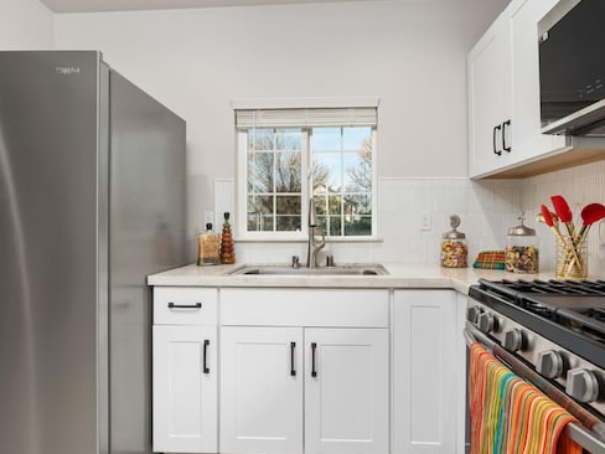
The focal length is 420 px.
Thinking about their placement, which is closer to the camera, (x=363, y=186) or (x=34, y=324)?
(x=34, y=324)

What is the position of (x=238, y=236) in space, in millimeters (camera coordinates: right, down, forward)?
(-404, 60, 2682)

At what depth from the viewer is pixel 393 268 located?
7.44 ft

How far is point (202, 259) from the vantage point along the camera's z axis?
2.42m

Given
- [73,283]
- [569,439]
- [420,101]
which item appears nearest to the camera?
[569,439]

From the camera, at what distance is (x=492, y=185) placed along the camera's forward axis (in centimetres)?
249

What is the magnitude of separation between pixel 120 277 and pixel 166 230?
0.50 meters

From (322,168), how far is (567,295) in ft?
5.67

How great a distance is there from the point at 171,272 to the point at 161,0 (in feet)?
5.57

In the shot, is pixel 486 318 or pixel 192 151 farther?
pixel 192 151

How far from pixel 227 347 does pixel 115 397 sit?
482 mm

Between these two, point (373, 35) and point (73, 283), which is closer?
point (73, 283)

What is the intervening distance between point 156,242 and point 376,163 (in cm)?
137

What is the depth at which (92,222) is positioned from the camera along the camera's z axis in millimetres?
1620

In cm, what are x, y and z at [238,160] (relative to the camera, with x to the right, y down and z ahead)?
(-41, -43, 272)

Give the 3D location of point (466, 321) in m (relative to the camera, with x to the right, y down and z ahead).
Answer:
(0.64, 0.37, 1.59)

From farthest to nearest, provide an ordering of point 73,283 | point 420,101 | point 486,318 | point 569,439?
point 420,101, point 73,283, point 486,318, point 569,439

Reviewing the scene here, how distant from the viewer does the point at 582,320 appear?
2.86 feet

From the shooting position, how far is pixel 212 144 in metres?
2.68

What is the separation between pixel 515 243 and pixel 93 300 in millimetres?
1990

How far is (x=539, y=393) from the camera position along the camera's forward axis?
934 millimetres

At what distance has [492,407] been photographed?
114cm

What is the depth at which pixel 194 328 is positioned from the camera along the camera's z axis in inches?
77.2
